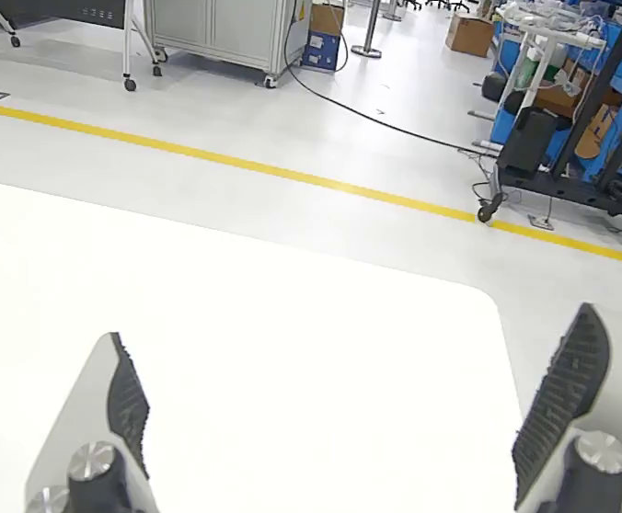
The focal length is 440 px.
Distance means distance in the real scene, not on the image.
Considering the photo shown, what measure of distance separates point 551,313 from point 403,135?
5.076 feet

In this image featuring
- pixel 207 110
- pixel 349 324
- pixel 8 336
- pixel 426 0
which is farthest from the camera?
pixel 426 0

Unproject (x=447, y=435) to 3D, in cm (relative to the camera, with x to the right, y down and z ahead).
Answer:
(11.7, 14.8, 34.9)

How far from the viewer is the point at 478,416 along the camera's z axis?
36.9 cm

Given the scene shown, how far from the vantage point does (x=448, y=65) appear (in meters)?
4.29

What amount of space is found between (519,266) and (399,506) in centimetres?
180.7

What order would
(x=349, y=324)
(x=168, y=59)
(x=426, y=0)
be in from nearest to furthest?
(x=349, y=324) < (x=168, y=59) < (x=426, y=0)

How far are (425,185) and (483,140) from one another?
872 mm

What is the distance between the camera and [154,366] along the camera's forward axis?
357mm

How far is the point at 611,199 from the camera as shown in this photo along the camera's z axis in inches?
89.50

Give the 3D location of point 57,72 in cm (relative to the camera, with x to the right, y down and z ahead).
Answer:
(-157.1, -115.7, 281.2)

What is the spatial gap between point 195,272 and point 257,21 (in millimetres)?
2848

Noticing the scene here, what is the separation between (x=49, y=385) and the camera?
32.6 centimetres

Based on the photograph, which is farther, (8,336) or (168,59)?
(168,59)

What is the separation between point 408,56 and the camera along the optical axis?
433.4cm

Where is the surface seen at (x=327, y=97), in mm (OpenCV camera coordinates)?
(131, -1092, 3137)

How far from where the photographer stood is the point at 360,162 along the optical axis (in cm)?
243.8

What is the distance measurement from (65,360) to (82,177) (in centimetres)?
182.6

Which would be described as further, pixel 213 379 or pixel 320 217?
pixel 320 217

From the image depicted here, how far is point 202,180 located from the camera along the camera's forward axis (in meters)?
2.07

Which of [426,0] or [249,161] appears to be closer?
[249,161]

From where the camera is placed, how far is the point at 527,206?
7.647 ft

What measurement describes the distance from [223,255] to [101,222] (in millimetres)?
146
